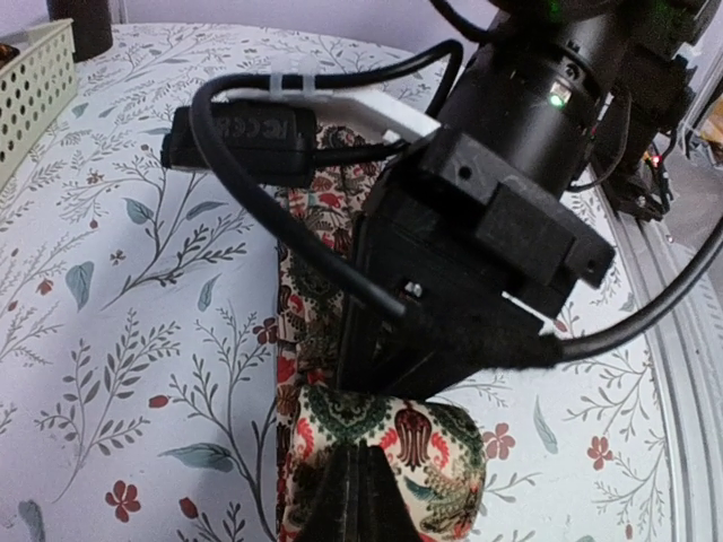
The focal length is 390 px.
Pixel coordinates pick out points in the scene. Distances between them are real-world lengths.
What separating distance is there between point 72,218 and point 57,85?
0.596ft

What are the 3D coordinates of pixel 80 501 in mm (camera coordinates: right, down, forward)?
(-117, 99, 112)

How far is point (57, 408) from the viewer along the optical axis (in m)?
0.13

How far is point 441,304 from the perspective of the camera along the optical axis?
0.365ft

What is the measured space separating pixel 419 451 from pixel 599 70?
0.452 feet

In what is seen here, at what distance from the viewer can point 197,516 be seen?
0.399 ft

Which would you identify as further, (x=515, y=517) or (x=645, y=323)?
(x=515, y=517)

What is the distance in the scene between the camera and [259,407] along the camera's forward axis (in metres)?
0.16

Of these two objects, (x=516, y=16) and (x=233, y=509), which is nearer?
(x=516, y=16)

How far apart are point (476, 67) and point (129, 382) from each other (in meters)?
0.20

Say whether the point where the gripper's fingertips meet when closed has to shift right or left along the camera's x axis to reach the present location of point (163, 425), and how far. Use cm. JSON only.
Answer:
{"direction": "left", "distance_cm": 8.5}

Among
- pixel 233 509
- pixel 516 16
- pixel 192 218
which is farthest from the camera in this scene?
pixel 192 218

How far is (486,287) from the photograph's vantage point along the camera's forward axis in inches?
4.29

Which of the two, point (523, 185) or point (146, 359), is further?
point (146, 359)

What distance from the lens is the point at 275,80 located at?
10.6 centimetres

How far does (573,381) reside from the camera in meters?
0.18

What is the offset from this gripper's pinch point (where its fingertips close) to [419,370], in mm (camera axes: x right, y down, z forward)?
(21, -15, 37)

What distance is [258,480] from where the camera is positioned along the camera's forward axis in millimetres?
136

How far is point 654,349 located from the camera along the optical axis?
206 mm

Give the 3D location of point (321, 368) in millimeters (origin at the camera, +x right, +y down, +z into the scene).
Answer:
(-16, 45, 163)

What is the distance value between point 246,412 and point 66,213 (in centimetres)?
18.5

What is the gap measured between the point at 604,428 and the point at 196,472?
8.03 inches

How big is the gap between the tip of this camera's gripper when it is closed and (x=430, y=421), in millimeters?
24

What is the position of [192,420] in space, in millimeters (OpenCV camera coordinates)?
(-71, 67, 147)

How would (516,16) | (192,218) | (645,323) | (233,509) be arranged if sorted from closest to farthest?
1. (645,323)
2. (516,16)
3. (233,509)
4. (192,218)

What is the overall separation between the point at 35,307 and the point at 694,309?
46.6 cm

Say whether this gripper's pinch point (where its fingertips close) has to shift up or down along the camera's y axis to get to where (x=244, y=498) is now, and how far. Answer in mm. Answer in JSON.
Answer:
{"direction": "down", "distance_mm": 41}
